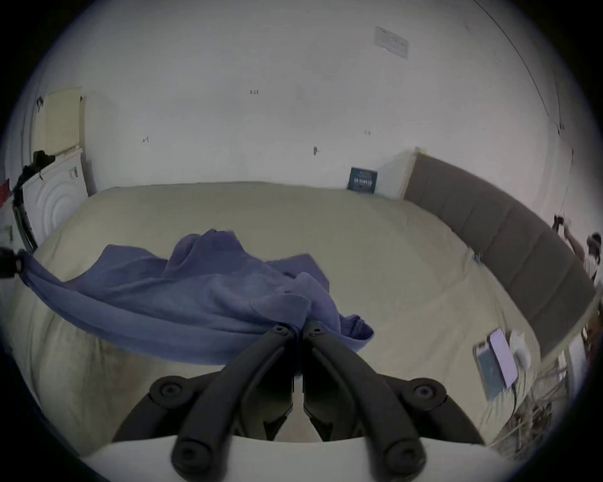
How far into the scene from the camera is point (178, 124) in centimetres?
64.8

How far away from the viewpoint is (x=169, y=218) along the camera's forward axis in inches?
18.55

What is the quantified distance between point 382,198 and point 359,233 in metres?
0.486

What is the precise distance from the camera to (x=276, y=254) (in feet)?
1.323

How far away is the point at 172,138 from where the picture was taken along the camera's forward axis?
68.4 cm

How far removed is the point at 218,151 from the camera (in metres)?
0.778

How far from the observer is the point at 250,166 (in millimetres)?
852

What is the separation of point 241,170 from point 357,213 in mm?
626

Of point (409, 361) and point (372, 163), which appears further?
point (372, 163)

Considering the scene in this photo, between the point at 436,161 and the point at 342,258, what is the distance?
0.786 meters

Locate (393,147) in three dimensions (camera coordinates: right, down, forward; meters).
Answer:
(0.537, -0.545, 0.861)

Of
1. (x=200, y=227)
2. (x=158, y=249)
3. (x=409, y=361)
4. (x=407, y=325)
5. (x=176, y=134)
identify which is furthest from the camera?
(x=176, y=134)

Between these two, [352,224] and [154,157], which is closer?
[352,224]

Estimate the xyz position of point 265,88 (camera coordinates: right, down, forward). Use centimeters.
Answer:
(-17.0, -72.8, 63.2)

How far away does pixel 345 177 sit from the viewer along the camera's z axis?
953 mm

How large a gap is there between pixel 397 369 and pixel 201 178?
1090 millimetres

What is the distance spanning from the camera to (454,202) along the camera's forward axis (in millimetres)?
581

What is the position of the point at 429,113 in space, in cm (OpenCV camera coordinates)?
(78.9, -78.7, 71.9)

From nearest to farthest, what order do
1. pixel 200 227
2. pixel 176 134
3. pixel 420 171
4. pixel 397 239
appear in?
pixel 200 227
pixel 397 239
pixel 176 134
pixel 420 171

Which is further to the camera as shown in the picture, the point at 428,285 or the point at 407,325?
the point at 428,285

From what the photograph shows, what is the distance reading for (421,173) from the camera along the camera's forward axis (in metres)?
0.797

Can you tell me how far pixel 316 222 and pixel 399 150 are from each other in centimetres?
78.1

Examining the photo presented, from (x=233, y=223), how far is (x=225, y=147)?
54.9cm
